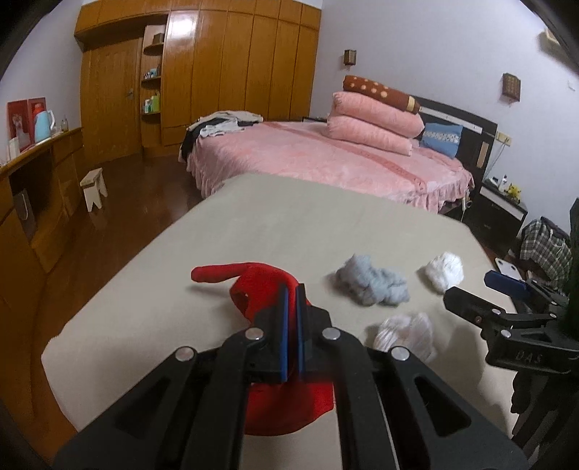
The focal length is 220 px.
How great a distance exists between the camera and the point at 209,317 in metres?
0.193

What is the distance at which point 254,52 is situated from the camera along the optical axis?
7.419 ft

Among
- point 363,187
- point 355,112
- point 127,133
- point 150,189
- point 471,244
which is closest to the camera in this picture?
point 471,244

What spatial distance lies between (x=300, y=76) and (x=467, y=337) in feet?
12.350

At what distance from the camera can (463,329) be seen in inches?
7.49

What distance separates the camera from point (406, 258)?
0.979 feet

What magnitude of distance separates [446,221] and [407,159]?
98.0 centimetres

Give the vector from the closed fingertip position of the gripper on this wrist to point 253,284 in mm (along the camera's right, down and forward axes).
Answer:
(-24, -4, 11)

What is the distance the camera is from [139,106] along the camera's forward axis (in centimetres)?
216.9

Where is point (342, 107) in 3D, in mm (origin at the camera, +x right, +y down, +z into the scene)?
(325, -829, 1221)

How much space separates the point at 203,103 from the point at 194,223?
2866 mm

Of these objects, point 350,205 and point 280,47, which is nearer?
point 350,205

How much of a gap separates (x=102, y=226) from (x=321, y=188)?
152.7 cm

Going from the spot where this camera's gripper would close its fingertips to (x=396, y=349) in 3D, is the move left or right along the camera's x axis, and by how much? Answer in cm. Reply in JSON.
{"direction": "right", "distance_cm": 3.7}

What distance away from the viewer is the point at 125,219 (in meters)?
1.230

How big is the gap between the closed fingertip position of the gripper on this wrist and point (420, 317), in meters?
0.118

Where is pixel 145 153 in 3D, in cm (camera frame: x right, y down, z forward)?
(-202.0, -116.4, 242.7)

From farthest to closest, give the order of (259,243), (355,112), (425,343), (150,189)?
(150,189), (355,112), (259,243), (425,343)

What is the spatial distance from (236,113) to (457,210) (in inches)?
75.28

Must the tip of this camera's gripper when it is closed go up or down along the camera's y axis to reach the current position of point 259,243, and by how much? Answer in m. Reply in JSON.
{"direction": "up", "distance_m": 0.027}

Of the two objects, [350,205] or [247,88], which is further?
[247,88]

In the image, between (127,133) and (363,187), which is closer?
(363,187)

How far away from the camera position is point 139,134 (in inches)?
95.64

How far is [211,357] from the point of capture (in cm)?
6.5

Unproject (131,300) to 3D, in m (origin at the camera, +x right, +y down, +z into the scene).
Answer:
(-0.174, 0.069, 0.189)

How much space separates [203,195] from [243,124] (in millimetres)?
701

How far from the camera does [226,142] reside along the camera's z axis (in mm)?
1006
